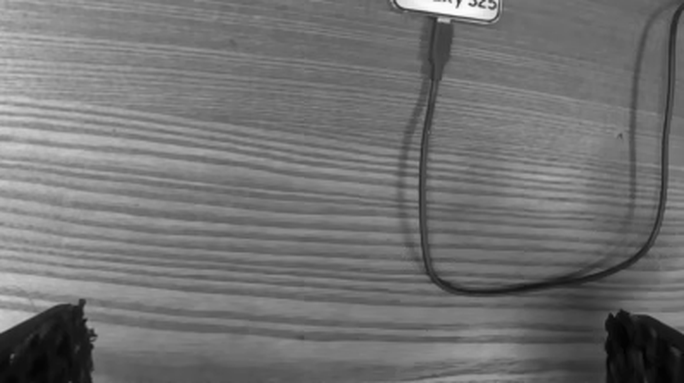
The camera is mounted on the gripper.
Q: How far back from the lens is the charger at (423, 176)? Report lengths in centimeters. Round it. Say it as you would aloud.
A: Thirty-four centimetres.
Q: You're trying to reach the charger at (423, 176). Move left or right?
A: Right.
